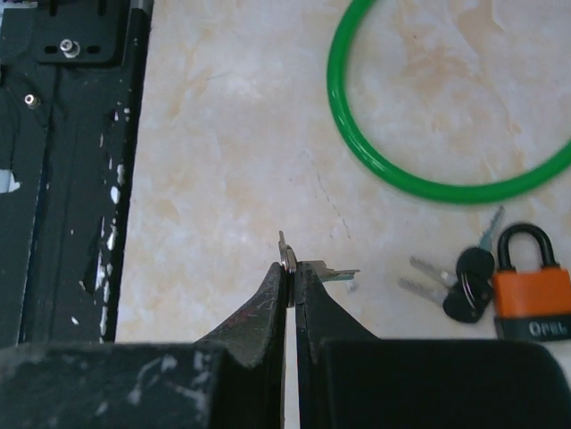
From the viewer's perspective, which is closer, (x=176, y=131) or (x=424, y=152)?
(x=424, y=152)

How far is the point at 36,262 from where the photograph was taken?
0.963 ft

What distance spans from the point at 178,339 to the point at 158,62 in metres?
0.206

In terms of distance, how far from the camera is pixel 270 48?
285 mm

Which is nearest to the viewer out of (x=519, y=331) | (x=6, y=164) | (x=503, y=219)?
(x=519, y=331)

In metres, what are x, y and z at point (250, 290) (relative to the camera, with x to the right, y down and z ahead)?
(-0.024, 0.052, 0.267)

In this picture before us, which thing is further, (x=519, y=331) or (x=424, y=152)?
(x=424, y=152)

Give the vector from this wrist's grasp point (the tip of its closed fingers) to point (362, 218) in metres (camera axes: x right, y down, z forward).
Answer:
(0.048, -0.019, 0.111)

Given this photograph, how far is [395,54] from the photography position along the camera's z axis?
26.8 centimetres

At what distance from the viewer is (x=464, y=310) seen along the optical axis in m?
0.233

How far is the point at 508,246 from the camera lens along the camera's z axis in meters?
0.241

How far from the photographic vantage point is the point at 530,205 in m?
0.241

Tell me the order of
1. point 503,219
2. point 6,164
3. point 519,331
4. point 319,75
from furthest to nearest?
point 6,164
point 319,75
point 503,219
point 519,331

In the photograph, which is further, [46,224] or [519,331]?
[46,224]

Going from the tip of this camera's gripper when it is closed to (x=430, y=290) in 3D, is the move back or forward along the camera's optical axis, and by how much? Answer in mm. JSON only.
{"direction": "forward", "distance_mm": 97}

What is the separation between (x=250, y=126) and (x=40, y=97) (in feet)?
0.547

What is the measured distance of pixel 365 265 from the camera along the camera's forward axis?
0.838 feet

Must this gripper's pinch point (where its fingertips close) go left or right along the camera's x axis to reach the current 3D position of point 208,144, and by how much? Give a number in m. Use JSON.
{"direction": "left", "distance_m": 0.060}

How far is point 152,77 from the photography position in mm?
299

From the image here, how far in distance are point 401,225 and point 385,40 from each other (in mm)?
132

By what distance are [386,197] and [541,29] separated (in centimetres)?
15.6

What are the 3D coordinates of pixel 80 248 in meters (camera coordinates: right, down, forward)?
(-0.150, 0.025, 0.290)

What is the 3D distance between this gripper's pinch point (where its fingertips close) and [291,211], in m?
0.122

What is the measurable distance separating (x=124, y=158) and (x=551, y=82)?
0.306 metres

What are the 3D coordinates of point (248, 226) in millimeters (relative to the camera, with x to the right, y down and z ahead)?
(-25, 8, 273)

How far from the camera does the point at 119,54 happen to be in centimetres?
30.0

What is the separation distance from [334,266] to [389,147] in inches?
3.54
